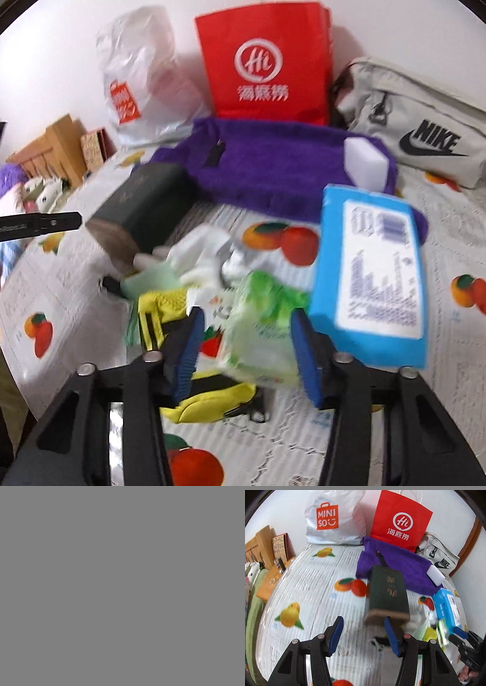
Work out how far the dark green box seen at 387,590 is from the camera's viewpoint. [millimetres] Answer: 166
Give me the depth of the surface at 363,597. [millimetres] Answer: 220
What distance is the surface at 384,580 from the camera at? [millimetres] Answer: 178
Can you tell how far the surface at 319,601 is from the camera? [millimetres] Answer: 192
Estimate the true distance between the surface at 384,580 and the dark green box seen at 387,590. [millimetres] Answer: 24
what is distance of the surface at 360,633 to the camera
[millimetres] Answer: 174
